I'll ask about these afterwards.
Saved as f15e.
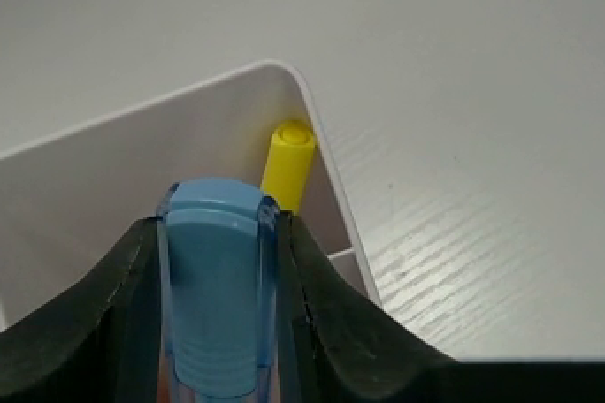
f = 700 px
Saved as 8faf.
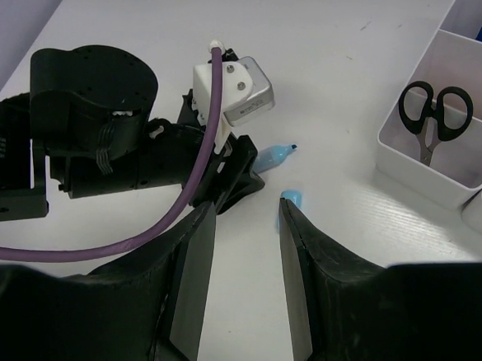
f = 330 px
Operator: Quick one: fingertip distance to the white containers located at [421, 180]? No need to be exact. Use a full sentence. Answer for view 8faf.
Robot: The white containers located at [421, 180] lies roughly 223 millimetres from the fingertips.
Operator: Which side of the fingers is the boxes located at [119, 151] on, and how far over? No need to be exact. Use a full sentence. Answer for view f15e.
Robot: For the fingers to line up with the boxes located at [119, 151], the hand should shift 29 millimetres to the left.
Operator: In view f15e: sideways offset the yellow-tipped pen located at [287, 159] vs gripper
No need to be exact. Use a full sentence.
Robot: In the left-right direction, the yellow-tipped pen located at [287, 159] is displaced from the claw by 17 millimetres to the right.
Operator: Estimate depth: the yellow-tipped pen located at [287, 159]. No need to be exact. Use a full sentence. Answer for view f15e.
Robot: The distance from the camera to the yellow-tipped pen located at [287, 159] is 196 millimetres.
